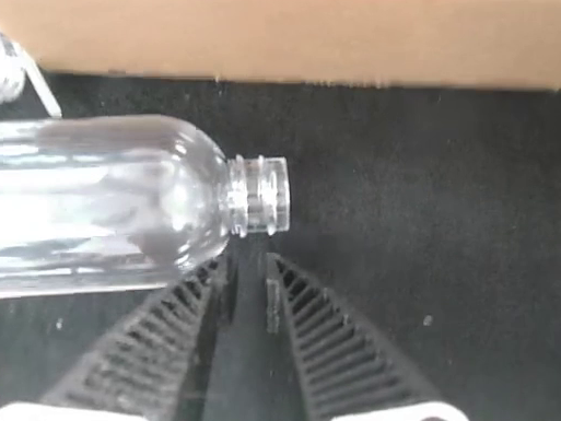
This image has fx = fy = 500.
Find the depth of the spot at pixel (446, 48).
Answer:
Approximately 129 mm.
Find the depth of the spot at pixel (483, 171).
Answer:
Approximately 146 mm.
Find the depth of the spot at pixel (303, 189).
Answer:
Approximately 148 mm.
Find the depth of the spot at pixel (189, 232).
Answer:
Approximately 121 mm.
